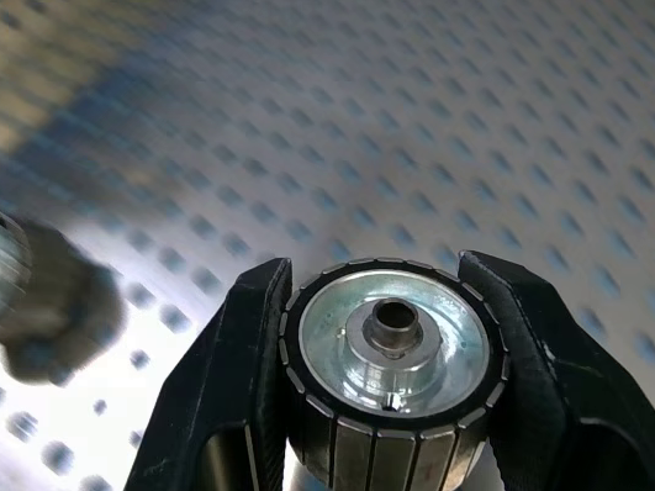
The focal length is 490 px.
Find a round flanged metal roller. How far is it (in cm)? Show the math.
Location: (394, 355)
Opposite edges: (288, 383), (505, 383)
Apparent span = 505 - 288 = 217 px
Physical span ≈ 3.2 cm
Depth = focal length × physical span / apparent span = 490 × 3.2 / 217 = 7.2 cm
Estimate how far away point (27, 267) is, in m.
0.134
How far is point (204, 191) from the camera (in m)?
0.177
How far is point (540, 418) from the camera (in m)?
0.064
